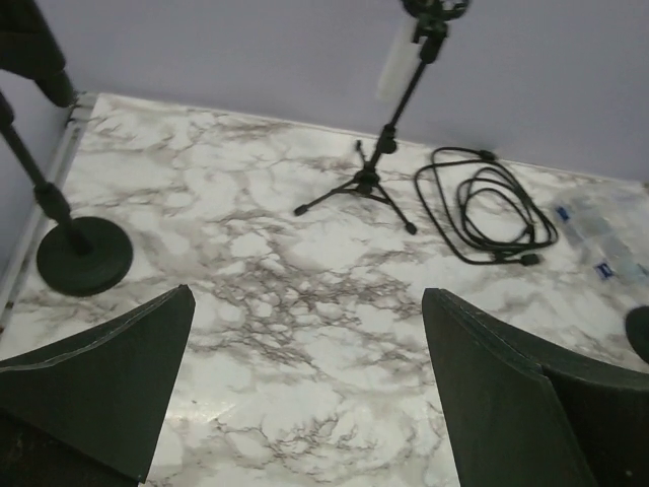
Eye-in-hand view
- In the OpenGL convention, where the camera looks down the negative z axis, which object has the more negative z value, the tripod near (431, 27) or the black microphone near (30, 51)?
- the tripod
- In 'the black microphone near (30, 51) is ___ the camera than the tripod near (431, 27)', which phrase, closer to or farther from, would make the sentence wrong?
- farther from
- Which side of the black microphone near (30, 51), right or left in the camera view, faces away from the tripod near (431, 27)?
- left
- Looking through the camera, which side of the tripod near (431, 27) does the black microphone near (30, 51) not sit on, left or right?
- right
